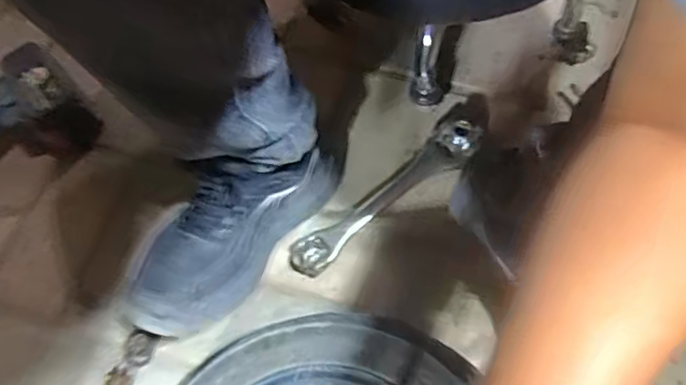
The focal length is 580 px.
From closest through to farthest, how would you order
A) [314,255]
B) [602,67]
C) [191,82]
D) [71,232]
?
[191,82]
[314,255]
[71,232]
[602,67]

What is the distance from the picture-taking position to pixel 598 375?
0.760 feet

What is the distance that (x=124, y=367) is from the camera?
0.587 m

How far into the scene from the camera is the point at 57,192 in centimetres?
67.9

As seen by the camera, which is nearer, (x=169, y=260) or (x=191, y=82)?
(x=191, y=82)

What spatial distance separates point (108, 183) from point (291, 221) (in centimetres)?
23.1

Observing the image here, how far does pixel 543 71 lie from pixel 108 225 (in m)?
0.537

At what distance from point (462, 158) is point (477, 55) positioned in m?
0.154

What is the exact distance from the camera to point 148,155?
0.693 m

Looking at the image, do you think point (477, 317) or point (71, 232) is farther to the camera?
point (71, 232)

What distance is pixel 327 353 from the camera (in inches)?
19.03

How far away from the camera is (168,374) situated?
588 mm

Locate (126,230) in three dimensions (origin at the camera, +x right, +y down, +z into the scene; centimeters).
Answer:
(-24.3, 4.3, 67.1)

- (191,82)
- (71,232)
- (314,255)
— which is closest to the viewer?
(191,82)

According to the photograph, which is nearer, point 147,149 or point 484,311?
point 484,311

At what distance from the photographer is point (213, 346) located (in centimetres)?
59.6

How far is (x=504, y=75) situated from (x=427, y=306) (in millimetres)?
302

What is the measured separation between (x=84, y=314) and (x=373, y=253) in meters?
0.312

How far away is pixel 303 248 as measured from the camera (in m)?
0.599

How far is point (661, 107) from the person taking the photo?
0.818 ft

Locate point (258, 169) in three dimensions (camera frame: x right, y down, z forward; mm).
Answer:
(-74, -21, 524)

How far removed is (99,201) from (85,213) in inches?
0.78

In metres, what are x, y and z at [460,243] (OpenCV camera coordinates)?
(0.128, 0.055, 0.616)
